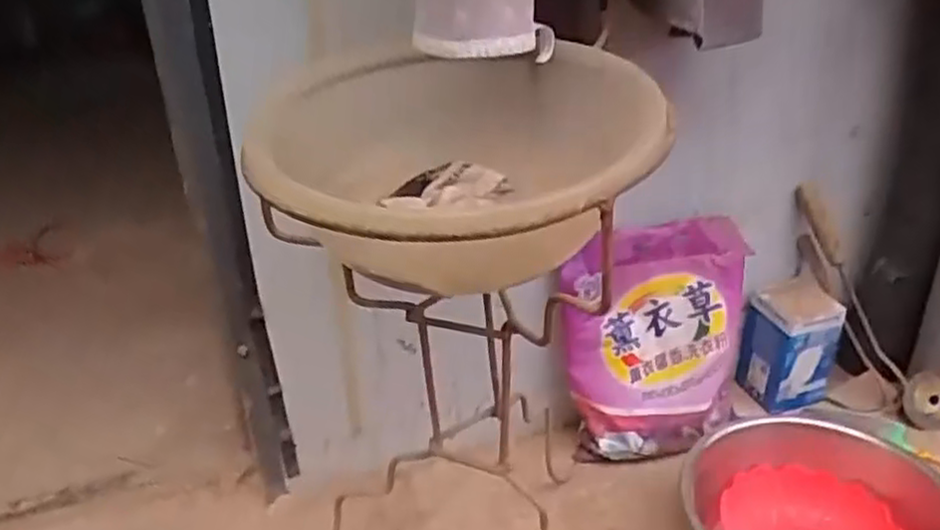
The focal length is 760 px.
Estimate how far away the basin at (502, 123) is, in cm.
65.4
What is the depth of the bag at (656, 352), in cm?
106.9
